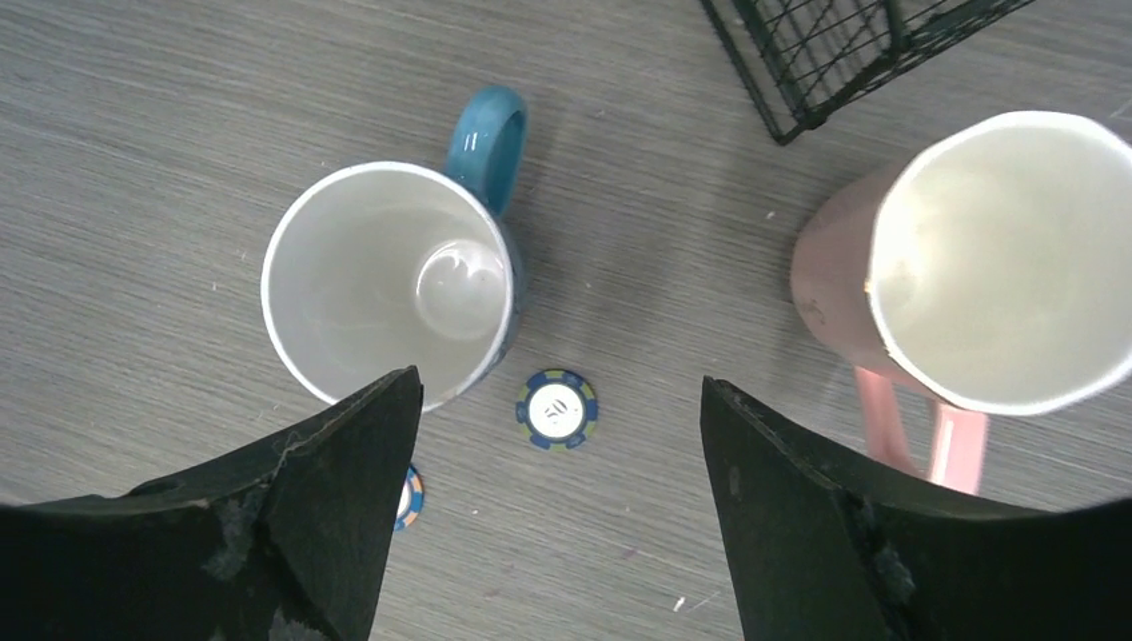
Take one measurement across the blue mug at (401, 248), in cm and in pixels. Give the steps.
Actual size ≈ 7.9 cm
Edges: (269, 247), (516, 249)
Size in pixels = √((516 - 269)² + (249 - 247)²) = 247 px
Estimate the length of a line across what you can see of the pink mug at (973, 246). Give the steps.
Actual size ≈ 8.1 cm
Edges: (925, 150), (1054, 409)
Size in pixels = √((1054 - 925)² + (409 - 150)²) = 289 px
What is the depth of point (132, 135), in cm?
29.4
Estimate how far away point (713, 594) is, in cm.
28.2
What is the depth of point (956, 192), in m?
0.20
